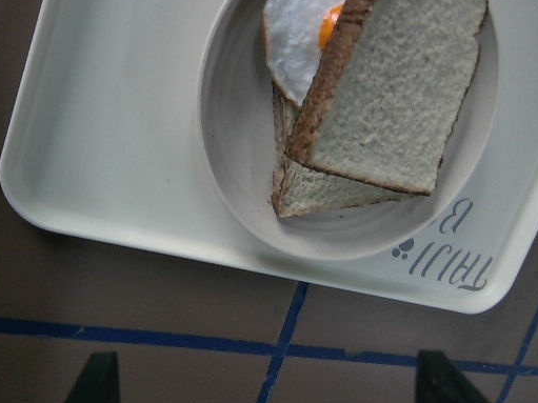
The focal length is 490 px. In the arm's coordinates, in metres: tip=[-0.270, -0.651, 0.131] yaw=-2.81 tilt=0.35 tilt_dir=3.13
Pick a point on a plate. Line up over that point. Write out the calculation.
Plate: at (235, 79)
Where the gripper would land: (170, 237)
Error right in the image ≈ 0.039 m
Error up in the image ≈ 0.090 m
Image right, in the arm's axes = (cos(yaw), sin(yaw)) = (cos(-2.81), sin(-2.81)) = (-0.946, -0.326)
Image up, in the arm's axes = (-sin(yaw), cos(yaw)) = (0.326, -0.946)
Move = error right · image right + error up · image up = 0.039 · (-0.946, -0.326) + 0.090 · (0.326, -0.946) = (-0.008, -0.098) m
Goal = tip + move = (-0.270, -0.651) + (-0.008, -0.098) = (-0.278, -0.749) m
Distance to move = √((-0.008)² + (-0.098)²) = 0.098 m
Lined up to begin with (within 0.02 m)? 0.098 ≥ 0.02, so no
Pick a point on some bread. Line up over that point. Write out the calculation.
Bread: at (394, 76)
Where the gripper would land: (170, 237)
Error right in the image ≈ 0.115 m
Error up in the image ≈ 0.089 m
Image right, in the arm's axes = (cos(yaw), sin(yaw)) = (cos(-2.81), sin(-2.81)) = (-0.946, -0.326)
Image up, in the arm's axes = (-sin(yaw), cos(yaw)) = (0.326, -0.946)
Move = error right · image right + error up · image up = 0.115 · (-0.946, -0.326) + 0.089 · (0.326, -0.946) = (-0.080, -0.122) m
Goal = tip + move = (-0.270, -0.651) + (-0.080, -0.122) = (-0.350, -0.773) m
Distance to move = √((-0.080)² + (-0.122)²) = 0.146 m
Lined up to begin with (within 0.02 m)? 0.146 ≥ 0.02, so no
